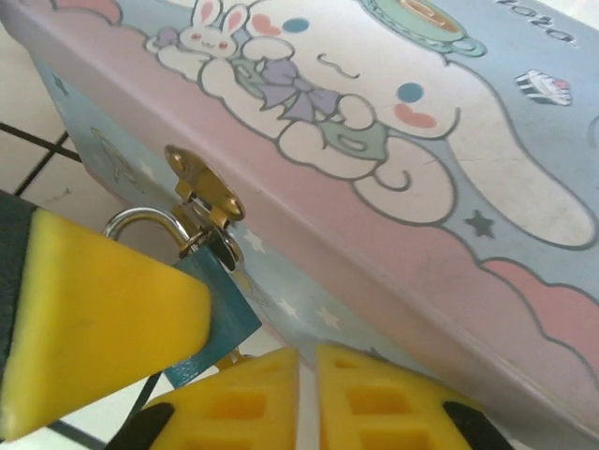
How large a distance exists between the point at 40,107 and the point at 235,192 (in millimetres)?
181

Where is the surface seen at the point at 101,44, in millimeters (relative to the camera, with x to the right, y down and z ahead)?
(-43, -40, 80)

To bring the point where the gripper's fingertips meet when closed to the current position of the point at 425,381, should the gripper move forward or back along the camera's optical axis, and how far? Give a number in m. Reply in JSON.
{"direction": "back", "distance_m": 0.023}

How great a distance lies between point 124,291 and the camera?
0.067 metres

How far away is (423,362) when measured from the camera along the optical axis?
7.0cm

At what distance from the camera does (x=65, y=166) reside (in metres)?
0.178

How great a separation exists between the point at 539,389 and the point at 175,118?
0.256 feet

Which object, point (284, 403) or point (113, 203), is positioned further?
point (113, 203)

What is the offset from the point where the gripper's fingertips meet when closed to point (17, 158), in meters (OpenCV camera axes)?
(-0.139, -0.068, 0.085)

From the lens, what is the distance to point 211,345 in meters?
0.085

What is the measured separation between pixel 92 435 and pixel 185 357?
90mm

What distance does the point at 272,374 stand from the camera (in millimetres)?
75

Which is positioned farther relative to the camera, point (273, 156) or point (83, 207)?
point (83, 207)

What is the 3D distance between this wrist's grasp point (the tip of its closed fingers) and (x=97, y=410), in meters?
0.096

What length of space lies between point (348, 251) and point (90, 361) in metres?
0.047

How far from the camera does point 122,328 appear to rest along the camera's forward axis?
66 mm

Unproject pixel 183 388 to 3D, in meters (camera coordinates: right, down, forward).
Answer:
(-0.022, 0.030, 0.070)

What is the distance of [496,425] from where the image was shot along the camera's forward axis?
2.65 inches

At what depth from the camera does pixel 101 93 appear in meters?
0.084

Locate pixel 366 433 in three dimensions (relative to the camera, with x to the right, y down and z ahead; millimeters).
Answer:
(10, 31, 56)

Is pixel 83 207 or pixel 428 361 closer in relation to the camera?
pixel 428 361

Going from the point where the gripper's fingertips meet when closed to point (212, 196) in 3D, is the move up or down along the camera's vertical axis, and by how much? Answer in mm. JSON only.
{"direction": "up", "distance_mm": 41}

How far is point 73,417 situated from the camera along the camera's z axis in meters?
0.136

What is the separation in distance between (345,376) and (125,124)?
74 millimetres

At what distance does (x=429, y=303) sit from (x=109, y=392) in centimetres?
5.7
